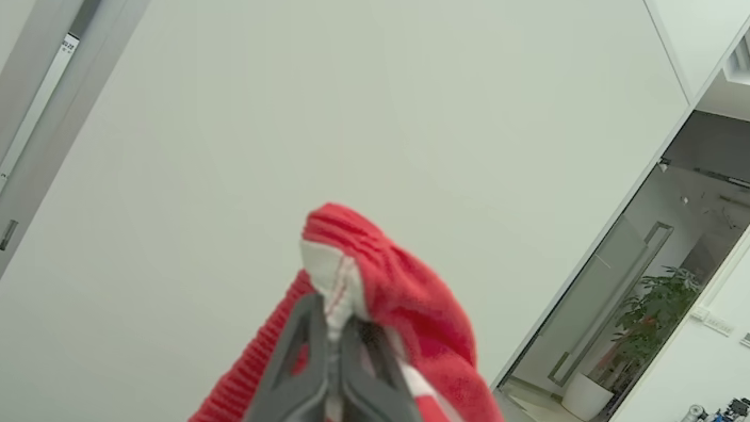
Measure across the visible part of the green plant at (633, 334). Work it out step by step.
True span ~ 112.1 cm
Edges: (598, 384), (683, 268)
Apparent span = sqrt((683 - 598)**2 + (384 - 268)**2) = 144 px
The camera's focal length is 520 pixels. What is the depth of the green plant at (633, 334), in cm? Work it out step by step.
Distance = focal length * true span / apparent span = 520 * 112.1 / 144 = 404.8 cm
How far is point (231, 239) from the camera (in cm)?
64.6
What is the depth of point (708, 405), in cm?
323.4
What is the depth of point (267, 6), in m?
0.55
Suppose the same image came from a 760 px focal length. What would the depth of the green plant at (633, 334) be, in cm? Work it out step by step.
Distance = focal length * true span / apparent span = 760 * 112.1 / 144 = 591.6 cm
